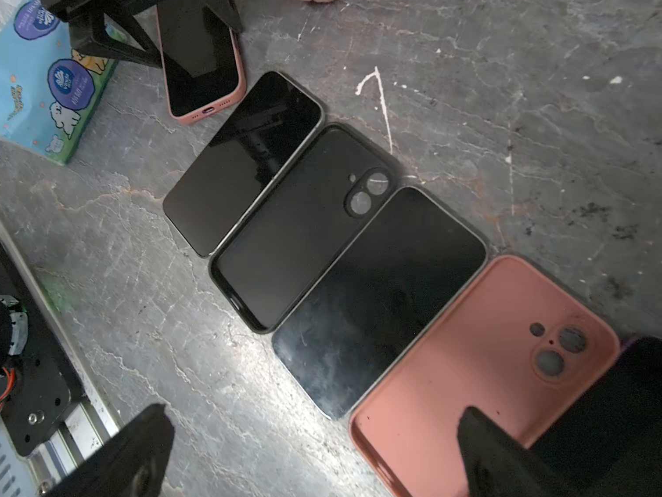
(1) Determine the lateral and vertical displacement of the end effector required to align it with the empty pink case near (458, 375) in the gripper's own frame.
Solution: Move 3.4 inches to the right and 2.3 inches down.
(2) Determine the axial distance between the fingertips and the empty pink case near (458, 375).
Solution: 2.7 inches along the approach axis.
